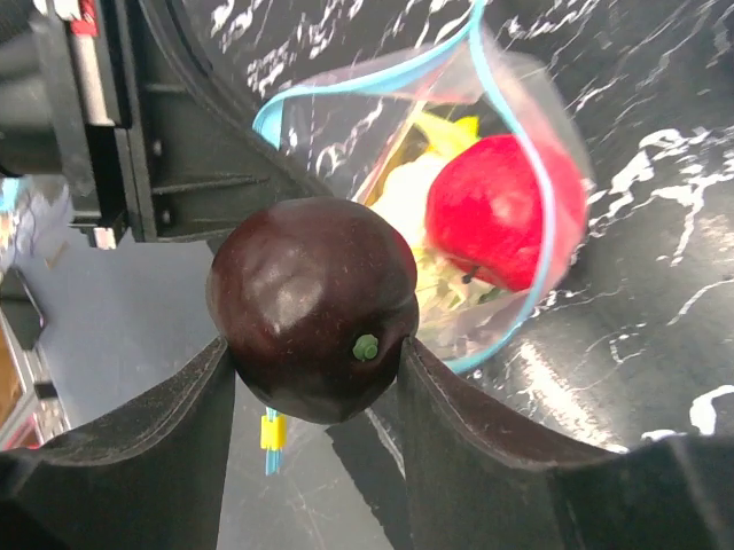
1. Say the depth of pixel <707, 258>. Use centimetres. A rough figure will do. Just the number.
33
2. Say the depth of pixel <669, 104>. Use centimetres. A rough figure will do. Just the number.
35
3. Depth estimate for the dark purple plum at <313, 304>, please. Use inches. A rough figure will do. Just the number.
5
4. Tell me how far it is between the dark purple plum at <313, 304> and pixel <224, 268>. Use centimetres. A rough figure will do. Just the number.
3
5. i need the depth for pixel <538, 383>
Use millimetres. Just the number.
379
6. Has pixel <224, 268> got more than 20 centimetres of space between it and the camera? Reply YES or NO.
NO.
